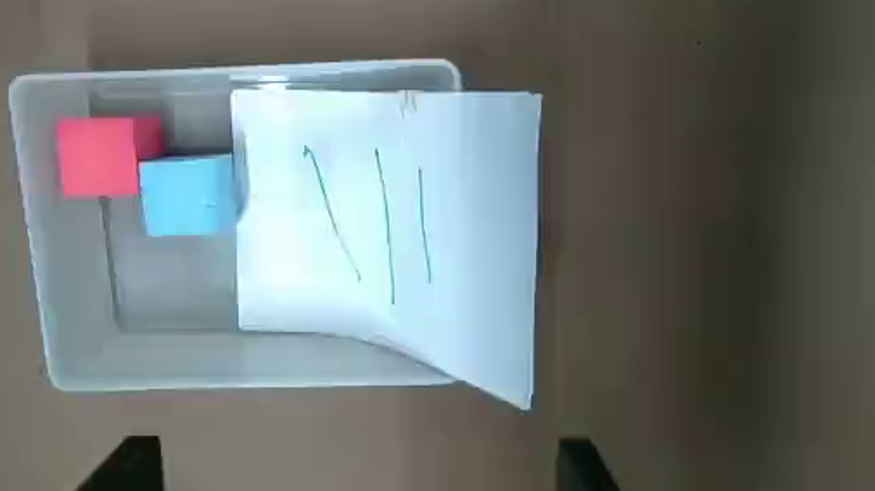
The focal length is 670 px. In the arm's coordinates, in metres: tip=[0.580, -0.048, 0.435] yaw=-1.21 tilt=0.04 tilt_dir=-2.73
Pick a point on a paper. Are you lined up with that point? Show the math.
Paper: pixel (389, 222)
Going straight down, the gripper lands at: (396, 208)
Error right in the picture ≈ -0.005 m
Error up in the picture ≈ -0.014 m
Picture right, in the arm's axes = (cos(yaw), sin(yaw)) = (cos(-1.21), sin(-1.21)) = (0.353, -0.936)
Picture up, in the arm's axes = (-sin(yaw), cos(yaw)) = (0.936, 0.353)
Move = error right · picture right + error up · picture up = -0.005 · (0.353, -0.936) + (-0.014) · (0.936, 0.353) = (-0.015, 0.000) m
New position = tip + move = (0.580, -0.048) + (-0.015, 0.000) = (0.565, -0.048) m
Distance to move = √((-0.015)² + 0.000²) = 0.015 m
Lined up (within 0.02 m)? 0.015 < 0.02, so yes
